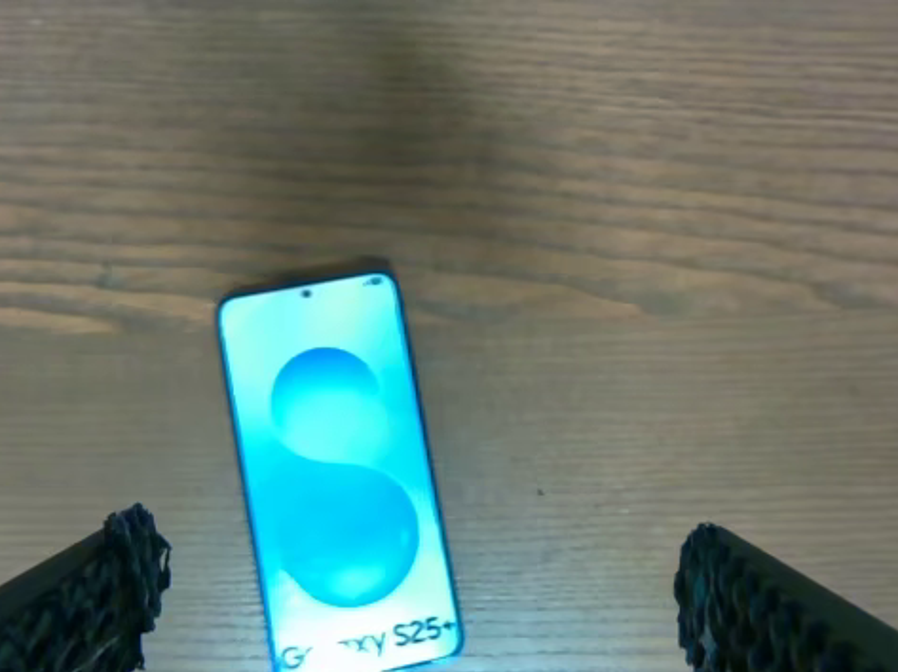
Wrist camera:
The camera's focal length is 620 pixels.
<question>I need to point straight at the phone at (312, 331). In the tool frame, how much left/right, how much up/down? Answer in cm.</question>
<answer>4.3 left, 3.3 down</answer>
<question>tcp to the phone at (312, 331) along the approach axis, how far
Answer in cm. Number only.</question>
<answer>15.3</answer>
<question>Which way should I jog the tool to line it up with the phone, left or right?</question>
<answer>left</answer>
